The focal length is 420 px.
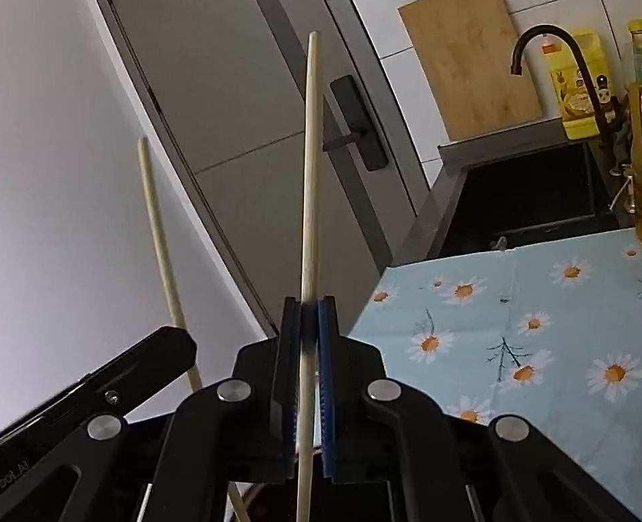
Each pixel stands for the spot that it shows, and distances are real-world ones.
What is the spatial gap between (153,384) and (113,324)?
138.5 centimetres

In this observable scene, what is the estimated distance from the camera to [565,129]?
81.0 cm

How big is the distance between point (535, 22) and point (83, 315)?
158.8 cm

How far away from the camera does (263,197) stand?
4.729ft

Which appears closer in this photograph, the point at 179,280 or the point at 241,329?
the point at 179,280

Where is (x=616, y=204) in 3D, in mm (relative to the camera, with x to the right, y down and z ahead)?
(470, -73, 532)

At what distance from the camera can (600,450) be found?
0.868 feet

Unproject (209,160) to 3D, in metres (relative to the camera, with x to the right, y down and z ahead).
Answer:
(-0.410, -0.366, 1.456)

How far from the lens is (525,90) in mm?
835

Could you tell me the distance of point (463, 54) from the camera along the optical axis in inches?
33.61

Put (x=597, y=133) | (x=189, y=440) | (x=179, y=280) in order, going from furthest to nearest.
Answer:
(x=179, y=280) → (x=597, y=133) → (x=189, y=440)

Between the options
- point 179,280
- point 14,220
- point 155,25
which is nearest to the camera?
point 14,220

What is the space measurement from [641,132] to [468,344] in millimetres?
324

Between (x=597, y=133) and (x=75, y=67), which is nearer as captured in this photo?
(x=597, y=133)

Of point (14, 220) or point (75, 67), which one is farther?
point (75, 67)

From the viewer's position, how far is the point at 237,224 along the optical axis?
157.8 centimetres

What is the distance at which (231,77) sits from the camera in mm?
1215

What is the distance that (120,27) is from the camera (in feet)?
4.164

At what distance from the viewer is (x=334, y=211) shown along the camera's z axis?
1.346 metres

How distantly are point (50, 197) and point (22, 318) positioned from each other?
41.7 centimetres

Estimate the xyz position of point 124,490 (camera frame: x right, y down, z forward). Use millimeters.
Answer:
(-35, 44, 61)

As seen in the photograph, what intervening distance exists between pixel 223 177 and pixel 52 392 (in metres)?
0.991

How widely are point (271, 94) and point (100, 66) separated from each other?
759 mm
